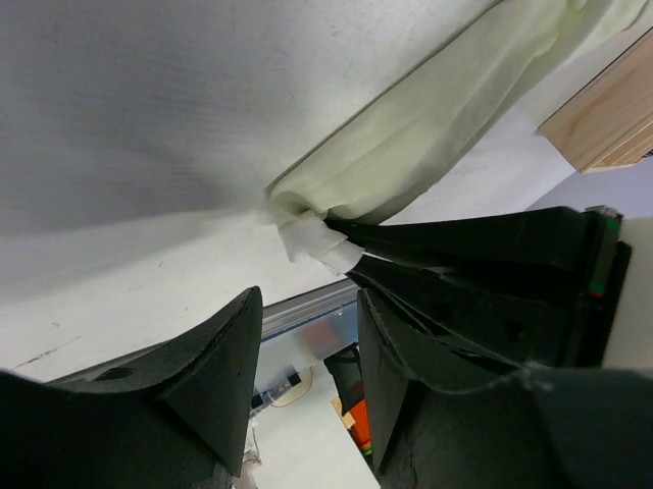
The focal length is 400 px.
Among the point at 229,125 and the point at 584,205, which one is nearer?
the point at 229,125

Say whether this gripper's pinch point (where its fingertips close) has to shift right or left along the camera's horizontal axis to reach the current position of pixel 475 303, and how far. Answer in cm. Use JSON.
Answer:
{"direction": "right", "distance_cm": 6.4}

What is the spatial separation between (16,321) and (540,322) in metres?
0.18

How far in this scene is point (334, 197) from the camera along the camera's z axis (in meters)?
0.17

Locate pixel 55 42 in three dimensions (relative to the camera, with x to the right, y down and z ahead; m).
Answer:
(-0.051, -0.039, 0.075)

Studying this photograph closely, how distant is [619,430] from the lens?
0.100 feet

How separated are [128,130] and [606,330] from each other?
15.8 cm

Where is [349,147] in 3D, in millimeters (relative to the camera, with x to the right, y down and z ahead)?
(10, -41, 162)

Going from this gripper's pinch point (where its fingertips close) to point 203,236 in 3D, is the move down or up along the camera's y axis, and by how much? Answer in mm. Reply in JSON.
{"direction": "up", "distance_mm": 22}

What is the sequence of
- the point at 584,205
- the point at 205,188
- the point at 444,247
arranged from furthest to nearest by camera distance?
the point at 584,205 → the point at 444,247 → the point at 205,188

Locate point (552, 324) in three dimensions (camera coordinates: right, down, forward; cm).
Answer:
(7.5, 2.5, 13.1)

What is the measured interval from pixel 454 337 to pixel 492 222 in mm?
50

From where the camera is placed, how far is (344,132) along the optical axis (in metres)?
0.16

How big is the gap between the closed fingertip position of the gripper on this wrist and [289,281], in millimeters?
149

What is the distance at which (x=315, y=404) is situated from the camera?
2.75m

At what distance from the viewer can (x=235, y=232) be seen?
183mm

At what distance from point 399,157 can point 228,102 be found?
0.273ft

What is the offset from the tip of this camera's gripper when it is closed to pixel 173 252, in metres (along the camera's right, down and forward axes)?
(-0.058, -0.016, 0.017)

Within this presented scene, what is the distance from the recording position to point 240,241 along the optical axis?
19.4cm

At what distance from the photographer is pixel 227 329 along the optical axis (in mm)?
101

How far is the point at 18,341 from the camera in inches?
6.20

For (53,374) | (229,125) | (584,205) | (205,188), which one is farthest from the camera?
(584,205)

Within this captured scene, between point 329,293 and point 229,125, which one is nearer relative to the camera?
point 229,125

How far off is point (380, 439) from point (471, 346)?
8.7 cm

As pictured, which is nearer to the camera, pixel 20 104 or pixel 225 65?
pixel 20 104

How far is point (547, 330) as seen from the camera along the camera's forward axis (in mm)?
132

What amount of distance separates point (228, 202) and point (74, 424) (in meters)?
0.12
